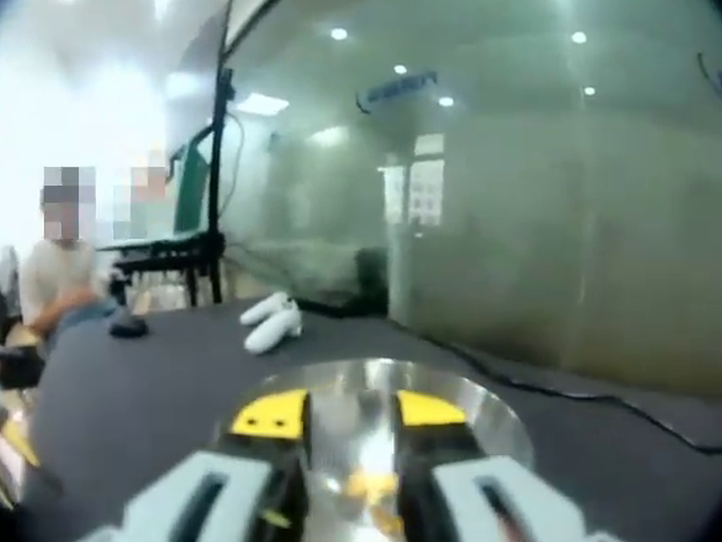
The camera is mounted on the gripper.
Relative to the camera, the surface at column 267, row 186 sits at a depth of 103 cm.
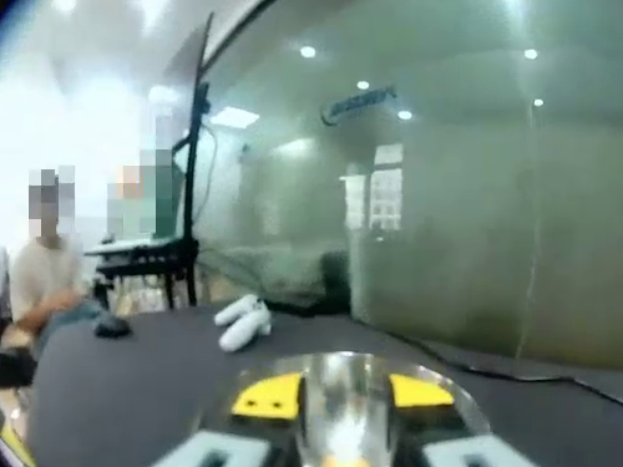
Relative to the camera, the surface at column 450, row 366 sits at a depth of 33 cm.
